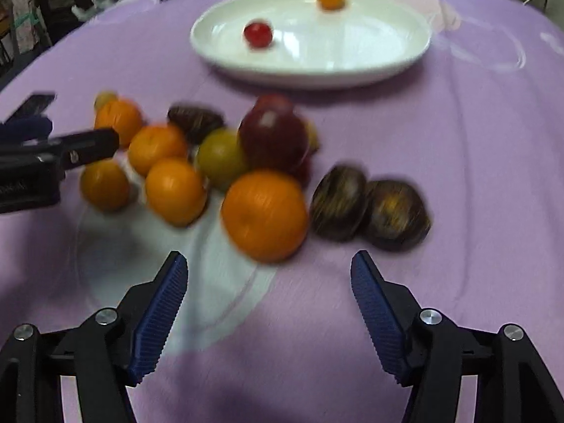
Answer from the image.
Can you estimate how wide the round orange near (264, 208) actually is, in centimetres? Around 4.1 cm
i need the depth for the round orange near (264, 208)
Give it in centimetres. Around 14.2 cm
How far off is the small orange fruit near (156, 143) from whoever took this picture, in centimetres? Around 19.2 cm
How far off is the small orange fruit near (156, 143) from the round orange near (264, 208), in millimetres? Around 95 mm
